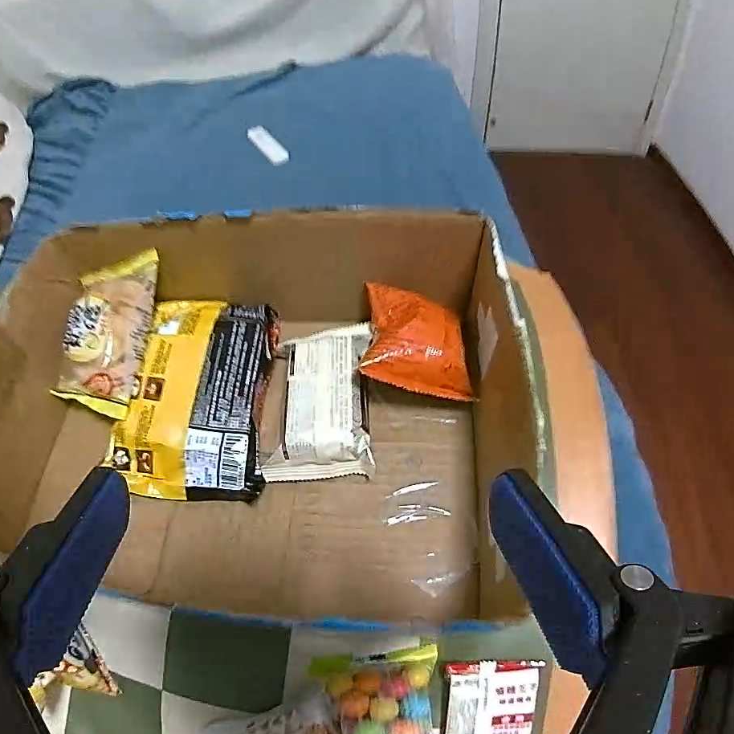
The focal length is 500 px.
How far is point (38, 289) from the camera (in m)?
0.348
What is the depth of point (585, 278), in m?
1.388
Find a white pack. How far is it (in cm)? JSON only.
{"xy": [324, 406], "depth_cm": 31.7}
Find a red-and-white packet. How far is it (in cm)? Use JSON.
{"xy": [496, 731], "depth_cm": 20.2}
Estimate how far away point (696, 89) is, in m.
1.301
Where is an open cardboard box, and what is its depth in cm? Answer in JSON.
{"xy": [504, 354], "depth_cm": 26.5}
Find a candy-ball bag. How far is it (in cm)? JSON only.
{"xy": [380, 707], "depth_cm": 20.6}
